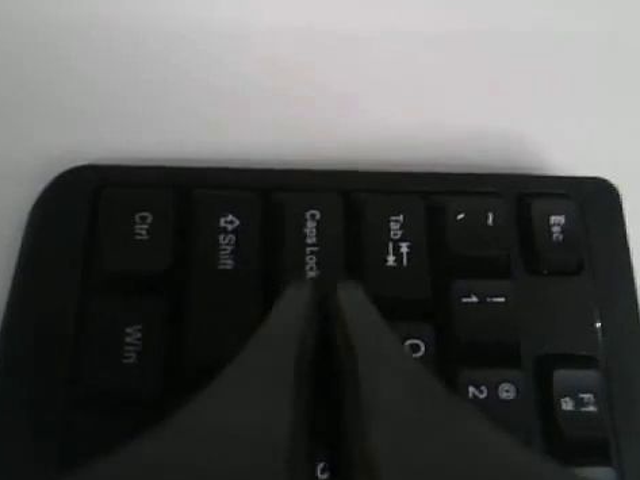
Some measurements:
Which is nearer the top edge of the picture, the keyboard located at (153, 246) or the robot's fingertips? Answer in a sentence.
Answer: The keyboard located at (153, 246) is nearer the top of the picture than the robot's fingertips.
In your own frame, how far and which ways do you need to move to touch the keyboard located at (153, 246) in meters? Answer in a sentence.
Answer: My fingers reach the keyboard once I move 0.036 m to the left, 0.009 m up and 0.030 m forward.
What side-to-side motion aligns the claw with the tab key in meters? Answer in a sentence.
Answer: Measured sideways from the fingers, the position of the tab key is 0.017 m to the right.
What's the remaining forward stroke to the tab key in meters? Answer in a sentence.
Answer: The forward distance from the fingertips along the approach axis to the tab key is 0.035 m.
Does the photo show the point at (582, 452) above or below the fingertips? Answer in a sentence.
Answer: The point at (582, 452) appears below the fingertips in the photo.
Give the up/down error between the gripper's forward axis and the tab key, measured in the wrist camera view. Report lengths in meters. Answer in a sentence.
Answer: In the tool frame, the up-or-down offset from the tool line to the tab key is 0.008 m up.
